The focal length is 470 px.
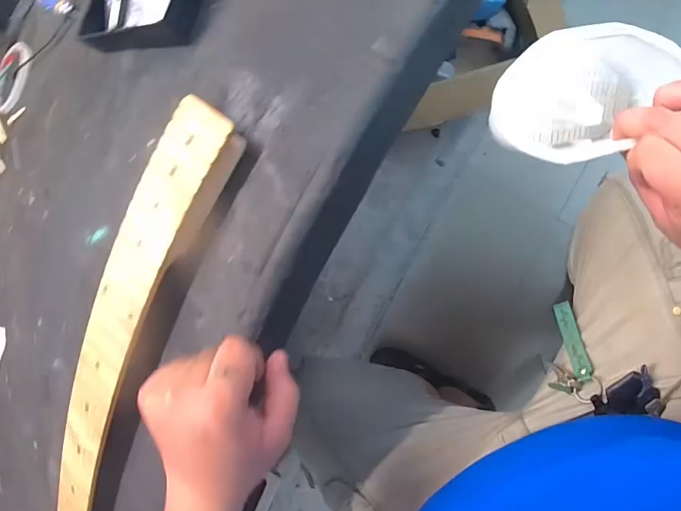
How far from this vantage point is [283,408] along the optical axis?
313mm

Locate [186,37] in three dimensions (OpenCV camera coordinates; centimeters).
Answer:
(-14.6, -17.9, 36.0)

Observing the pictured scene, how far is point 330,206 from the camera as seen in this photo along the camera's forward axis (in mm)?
332

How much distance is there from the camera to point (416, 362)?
974 mm

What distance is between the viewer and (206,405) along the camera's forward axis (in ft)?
0.91

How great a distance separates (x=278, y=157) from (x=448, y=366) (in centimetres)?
80.7

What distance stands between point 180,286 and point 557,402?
15.24 inches

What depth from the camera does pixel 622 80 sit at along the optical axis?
30.5 centimetres

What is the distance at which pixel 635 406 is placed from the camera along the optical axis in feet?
1.26

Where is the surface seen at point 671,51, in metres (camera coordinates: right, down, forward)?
(0.207, -0.135, 0.224)

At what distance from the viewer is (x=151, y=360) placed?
0.35 meters

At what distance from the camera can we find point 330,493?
0.54 meters

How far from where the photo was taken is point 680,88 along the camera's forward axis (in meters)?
0.22

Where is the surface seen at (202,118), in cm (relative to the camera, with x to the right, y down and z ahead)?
(-10.2, -9.2, 31.1)
